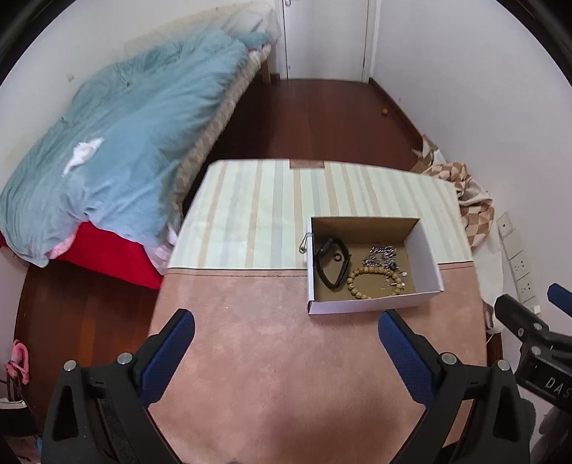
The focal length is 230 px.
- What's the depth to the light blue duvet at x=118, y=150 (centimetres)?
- Depth: 33.4 cm.
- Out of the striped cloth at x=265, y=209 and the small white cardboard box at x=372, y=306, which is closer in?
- Closer: the small white cardboard box
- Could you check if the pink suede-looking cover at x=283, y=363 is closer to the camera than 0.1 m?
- No.
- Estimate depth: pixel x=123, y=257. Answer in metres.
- I'd say 0.476 m.
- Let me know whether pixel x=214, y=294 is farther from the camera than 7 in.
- Yes.
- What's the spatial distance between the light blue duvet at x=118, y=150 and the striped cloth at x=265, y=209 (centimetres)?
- Somewhere around 32.7 cm.
